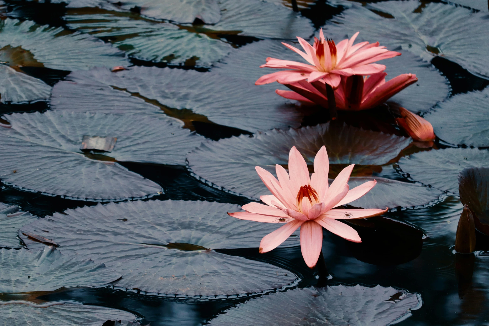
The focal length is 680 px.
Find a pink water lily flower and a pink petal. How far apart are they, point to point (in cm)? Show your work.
Pink water lily flower: pixel (307, 205), depth ≈ 67.1 cm
Pink petal: pixel (353, 213), depth ≈ 68.3 cm
Offset in the image plane ≈ 4.8 cm
Depth offset = 68.3 − 67.1 = 1.2 cm
Straight-line distance = √(offset in the image plane² + depth offset²) = √(4.8² + 1.2²) = 4.9 cm
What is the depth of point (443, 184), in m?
0.862
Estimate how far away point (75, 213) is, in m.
0.826
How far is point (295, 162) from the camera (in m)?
0.722
